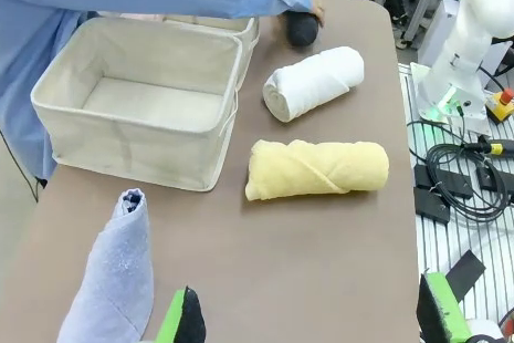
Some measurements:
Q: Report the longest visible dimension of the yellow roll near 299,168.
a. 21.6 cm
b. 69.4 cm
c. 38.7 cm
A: a
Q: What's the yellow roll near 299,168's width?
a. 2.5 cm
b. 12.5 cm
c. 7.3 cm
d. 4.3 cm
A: c
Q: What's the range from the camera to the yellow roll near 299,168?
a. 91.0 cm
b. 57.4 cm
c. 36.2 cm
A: b
